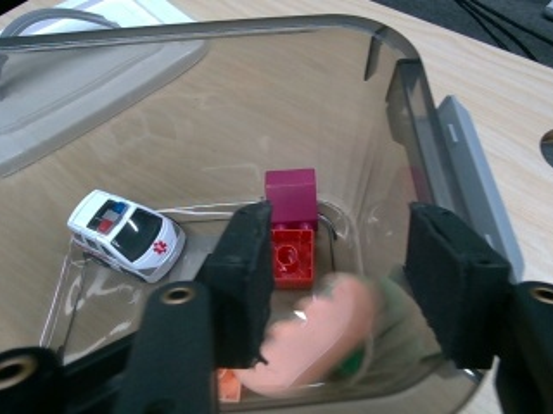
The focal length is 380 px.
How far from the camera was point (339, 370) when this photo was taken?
20.5 centimetres

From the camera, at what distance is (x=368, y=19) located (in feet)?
0.534

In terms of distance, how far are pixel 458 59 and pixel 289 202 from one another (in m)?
0.225

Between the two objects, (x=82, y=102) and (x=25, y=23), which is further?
(x=25, y=23)

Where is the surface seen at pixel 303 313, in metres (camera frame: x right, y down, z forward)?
(0.016, 0.063, 0.221)

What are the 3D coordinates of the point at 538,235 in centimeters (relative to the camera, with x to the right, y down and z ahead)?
(17.5, 1.9, 23.6)

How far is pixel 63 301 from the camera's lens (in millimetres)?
252

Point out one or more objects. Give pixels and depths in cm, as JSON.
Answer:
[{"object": "white toy car", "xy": [127, 233], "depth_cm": 22.8}, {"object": "magenta block", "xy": [291, 195], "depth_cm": 23.4}, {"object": "blurred pink toy", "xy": [324, 332], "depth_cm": 20.9}, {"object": "red block", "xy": [292, 250], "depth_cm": 22.5}]

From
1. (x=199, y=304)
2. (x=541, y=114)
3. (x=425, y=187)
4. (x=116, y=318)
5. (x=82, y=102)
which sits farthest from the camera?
(x=541, y=114)

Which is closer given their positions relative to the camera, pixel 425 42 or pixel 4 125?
pixel 4 125

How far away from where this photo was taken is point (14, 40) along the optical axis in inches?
6.99

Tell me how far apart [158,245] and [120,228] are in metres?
0.024

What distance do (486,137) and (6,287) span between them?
0.360m

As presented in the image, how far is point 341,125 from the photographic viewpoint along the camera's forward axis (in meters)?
0.208

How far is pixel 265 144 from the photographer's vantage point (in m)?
0.234

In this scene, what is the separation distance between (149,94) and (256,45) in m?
0.065

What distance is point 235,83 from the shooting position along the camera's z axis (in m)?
0.195

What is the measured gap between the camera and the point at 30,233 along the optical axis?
10.96 inches
